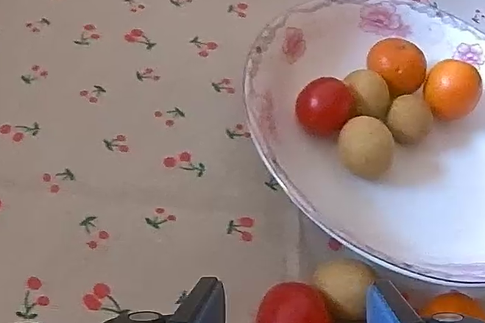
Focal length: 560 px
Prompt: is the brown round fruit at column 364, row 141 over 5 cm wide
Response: no

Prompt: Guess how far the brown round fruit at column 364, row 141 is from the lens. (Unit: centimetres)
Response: ~25.3 cm

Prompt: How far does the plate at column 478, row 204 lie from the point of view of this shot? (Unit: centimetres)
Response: ~27.7 cm

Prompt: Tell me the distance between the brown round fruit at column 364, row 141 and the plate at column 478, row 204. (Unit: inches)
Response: ~2.9 in

